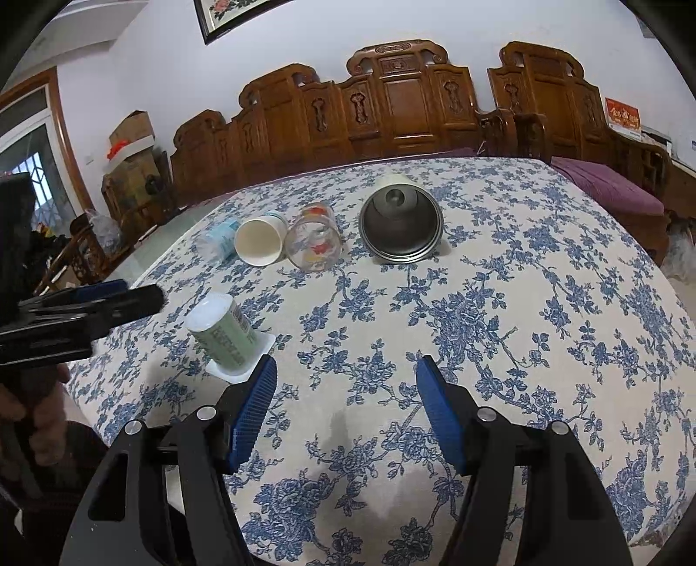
Compute the depth of pixel (149, 184) in camera coordinates.
[a] 1444 millimeters
[b] 849 millimeters
-> a
Compute the depth of pixel (430, 88) in camera coordinates.
[a] 1906 millimeters
[b] 985 millimeters
[c] 509 millimeters
-> b
Compute the depth of pixel (276, 431) in camera coordinates.
[a] 367 millimeters
[b] 173 millimeters
[c] 82 millimeters
[d] 39 millimeters
-> b
